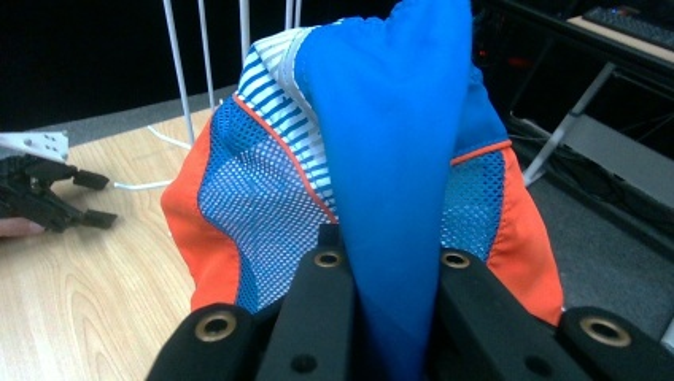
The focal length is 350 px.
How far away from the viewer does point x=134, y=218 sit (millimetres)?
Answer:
502
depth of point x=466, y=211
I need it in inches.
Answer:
3.8
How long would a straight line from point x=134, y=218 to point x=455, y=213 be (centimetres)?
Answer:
52.3
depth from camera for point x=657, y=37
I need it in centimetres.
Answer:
103.6
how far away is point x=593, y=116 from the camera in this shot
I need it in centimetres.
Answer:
149.6
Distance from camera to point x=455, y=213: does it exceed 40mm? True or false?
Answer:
True.
